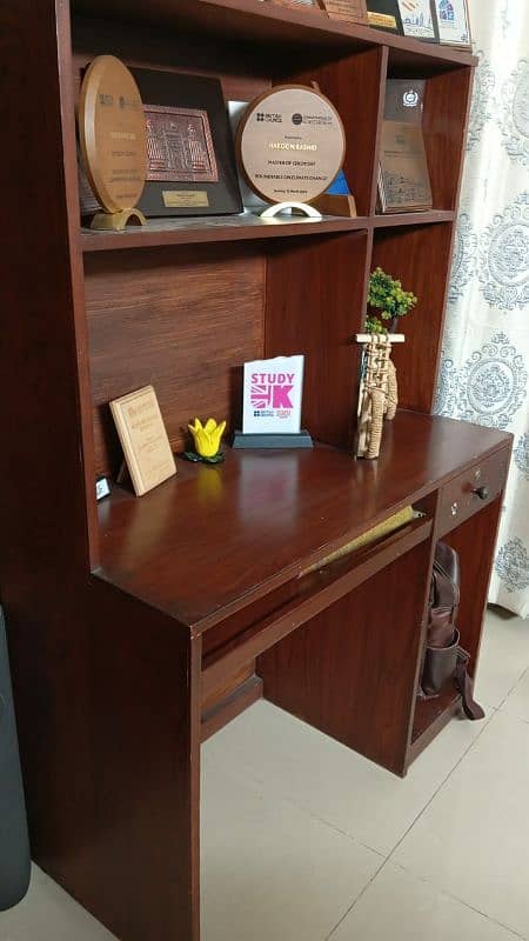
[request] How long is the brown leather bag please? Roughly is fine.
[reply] 0.4 metres
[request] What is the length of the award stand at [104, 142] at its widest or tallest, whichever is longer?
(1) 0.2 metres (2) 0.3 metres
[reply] (2)
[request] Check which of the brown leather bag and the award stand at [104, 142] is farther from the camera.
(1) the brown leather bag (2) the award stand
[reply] (1)
